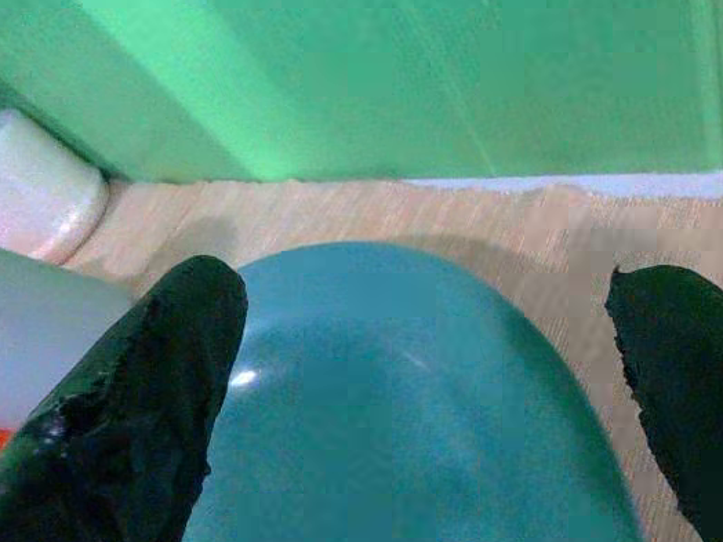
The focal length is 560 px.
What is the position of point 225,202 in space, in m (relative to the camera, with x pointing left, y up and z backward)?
(0.085, 0.044, -0.356)

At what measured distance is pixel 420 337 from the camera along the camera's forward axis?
177 mm

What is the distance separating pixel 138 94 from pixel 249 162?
0.075 metres

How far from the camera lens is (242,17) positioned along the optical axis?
0.748 feet

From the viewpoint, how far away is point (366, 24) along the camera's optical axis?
19.6 centimetres

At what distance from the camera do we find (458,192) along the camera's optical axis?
24.0 cm

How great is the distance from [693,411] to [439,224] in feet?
0.544

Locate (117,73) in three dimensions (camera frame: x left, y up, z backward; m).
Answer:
(0.139, 0.113, -0.323)

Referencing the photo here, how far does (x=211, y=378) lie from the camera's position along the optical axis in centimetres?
8.5

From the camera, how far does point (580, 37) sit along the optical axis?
0.160 m

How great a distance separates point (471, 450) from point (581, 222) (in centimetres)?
9.3

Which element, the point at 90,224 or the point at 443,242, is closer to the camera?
the point at 443,242

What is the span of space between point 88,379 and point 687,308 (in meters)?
0.080

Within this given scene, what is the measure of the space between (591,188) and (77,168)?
41.6 centimetres

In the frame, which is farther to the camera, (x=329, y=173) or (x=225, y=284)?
(x=329, y=173)

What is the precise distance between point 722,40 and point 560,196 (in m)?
0.076

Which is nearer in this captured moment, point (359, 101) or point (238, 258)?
point (359, 101)

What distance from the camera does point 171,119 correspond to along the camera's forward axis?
0.336 meters

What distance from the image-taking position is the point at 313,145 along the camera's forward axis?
28.3cm

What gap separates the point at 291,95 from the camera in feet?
0.843

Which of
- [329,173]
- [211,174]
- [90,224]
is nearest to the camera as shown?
[329,173]

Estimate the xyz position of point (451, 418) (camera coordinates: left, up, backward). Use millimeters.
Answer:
(-25, -41, -157)

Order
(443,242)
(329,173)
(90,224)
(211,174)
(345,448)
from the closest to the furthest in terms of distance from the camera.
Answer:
1. (345,448)
2. (443,242)
3. (329,173)
4. (211,174)
5. (90,224)
